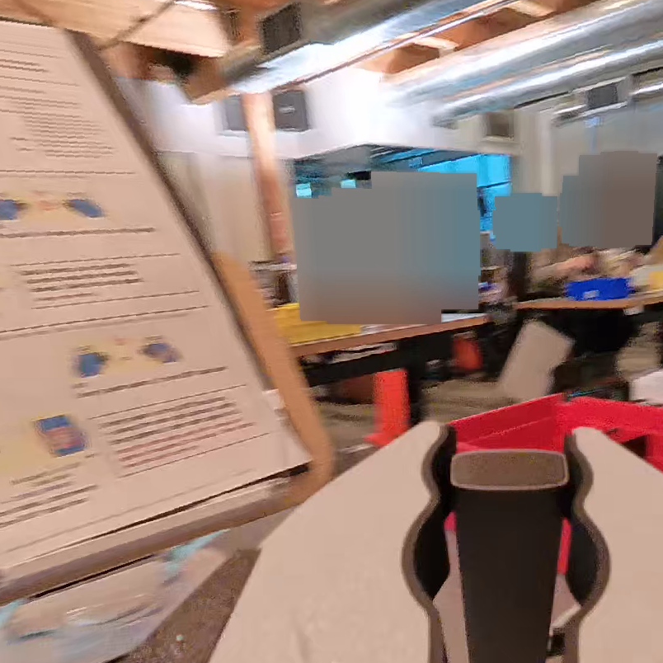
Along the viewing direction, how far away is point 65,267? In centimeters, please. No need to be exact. Somewhere near 58 centimeters.
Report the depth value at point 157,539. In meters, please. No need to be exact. Around 0.48 meters.
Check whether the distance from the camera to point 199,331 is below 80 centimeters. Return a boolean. True
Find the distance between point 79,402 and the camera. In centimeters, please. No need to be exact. About 52 centimeters from the camera.
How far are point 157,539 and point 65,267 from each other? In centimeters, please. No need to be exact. Around 22 centimeters, point to point.
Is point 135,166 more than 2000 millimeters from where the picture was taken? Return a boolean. False
